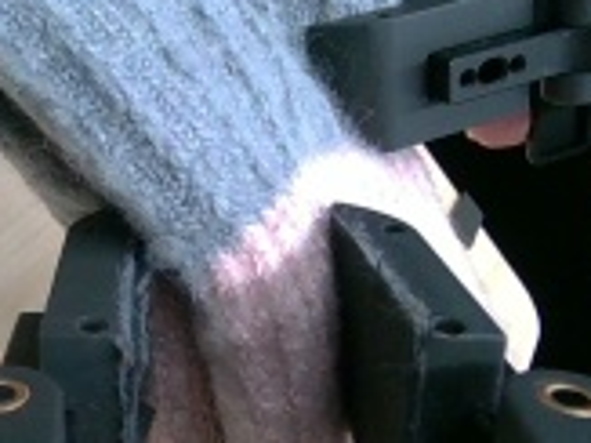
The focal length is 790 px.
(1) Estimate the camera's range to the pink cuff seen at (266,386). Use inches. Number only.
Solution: 3.6
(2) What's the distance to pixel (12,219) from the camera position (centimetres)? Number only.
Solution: 24.7
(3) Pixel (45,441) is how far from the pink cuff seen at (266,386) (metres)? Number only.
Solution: 0.035
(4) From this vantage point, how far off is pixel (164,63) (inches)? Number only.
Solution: 3.8
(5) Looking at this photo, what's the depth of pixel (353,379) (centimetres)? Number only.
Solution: 9.5
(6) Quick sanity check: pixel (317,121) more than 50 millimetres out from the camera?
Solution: yes
